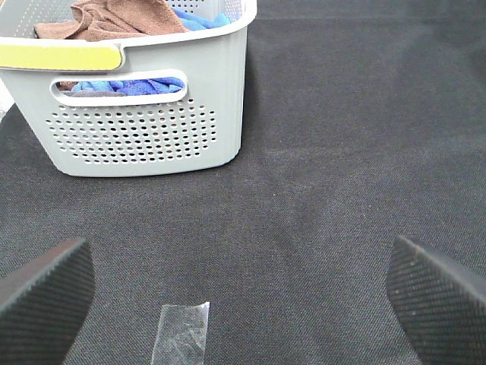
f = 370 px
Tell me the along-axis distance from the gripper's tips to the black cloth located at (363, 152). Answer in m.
In the pointing direction, the distance still to close between the jaws and the black cloth located at (363, 152) is 0.348 metres.

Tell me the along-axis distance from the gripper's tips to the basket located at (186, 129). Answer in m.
In the pointing direction, the distance still to close between the jaws and the basket is 0.288 metres.

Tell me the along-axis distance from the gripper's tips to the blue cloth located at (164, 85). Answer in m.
In the pointing direction, the distance still to close between the jaws and the blue cloth located at (164, 85) is 0.342 metres.

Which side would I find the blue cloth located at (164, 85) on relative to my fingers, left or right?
To line up with the blue cloth located at (164, 85), the gripper must shift left.

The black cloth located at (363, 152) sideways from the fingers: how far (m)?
The TCP must translate sideways to align with the black cloth located at (363, 152), by 0.159 metres right.

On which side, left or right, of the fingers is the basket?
In this image, the basket sits on the gripper's left.

